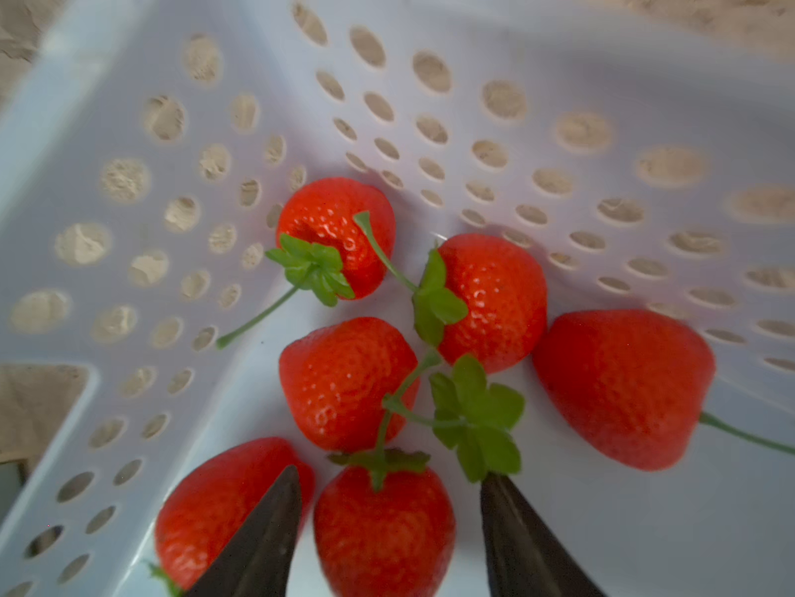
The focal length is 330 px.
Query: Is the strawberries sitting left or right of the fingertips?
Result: left
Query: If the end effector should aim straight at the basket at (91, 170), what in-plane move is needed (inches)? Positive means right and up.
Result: (-2.3, 3.1)
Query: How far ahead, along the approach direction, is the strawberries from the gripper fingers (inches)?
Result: 0.2
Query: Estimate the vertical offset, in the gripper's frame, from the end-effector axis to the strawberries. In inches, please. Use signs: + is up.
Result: 1.2
